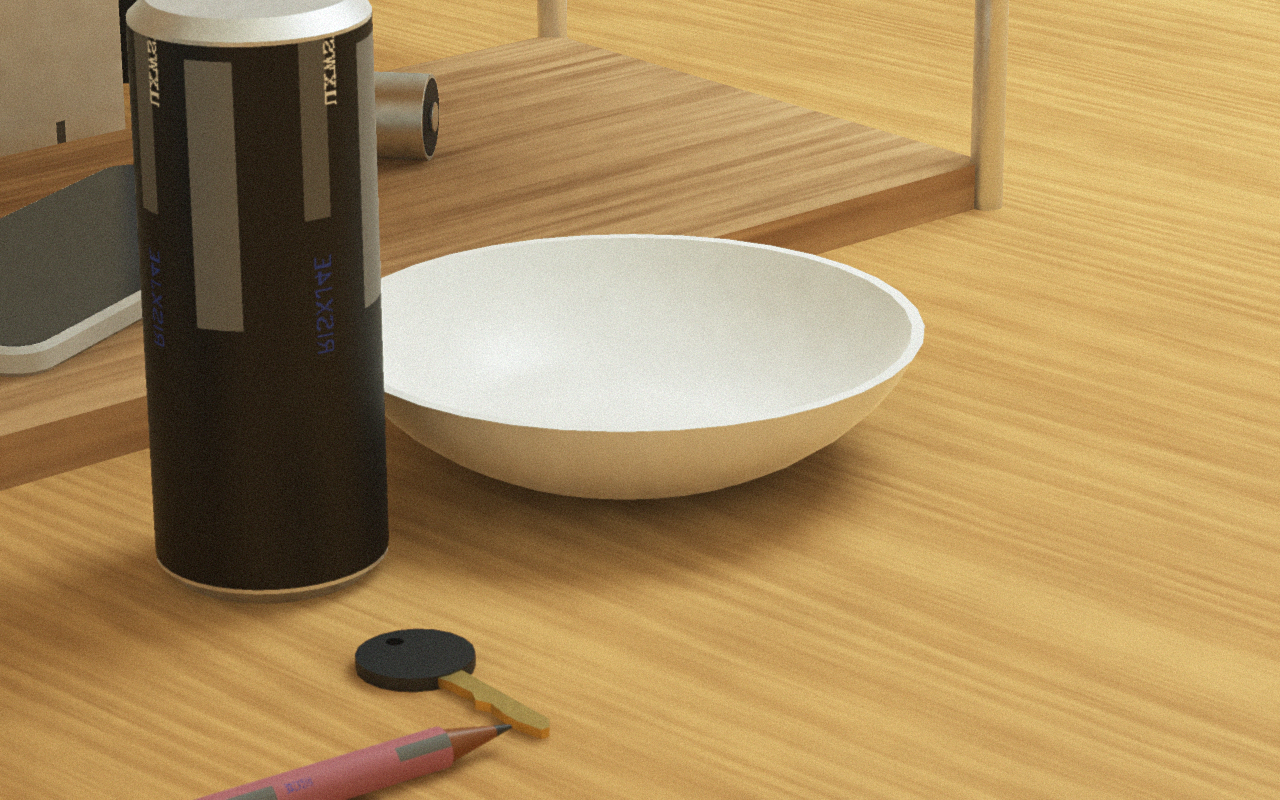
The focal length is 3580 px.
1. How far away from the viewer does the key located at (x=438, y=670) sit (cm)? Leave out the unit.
75.7
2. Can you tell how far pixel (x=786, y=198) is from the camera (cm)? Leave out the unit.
103.5
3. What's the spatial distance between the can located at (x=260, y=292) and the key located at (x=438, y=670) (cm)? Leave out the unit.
9.0
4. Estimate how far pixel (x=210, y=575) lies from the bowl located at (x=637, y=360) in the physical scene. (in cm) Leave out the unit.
16.9
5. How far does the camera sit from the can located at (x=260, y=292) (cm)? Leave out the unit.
76.9
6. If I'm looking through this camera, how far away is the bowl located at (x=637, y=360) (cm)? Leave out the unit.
92.6
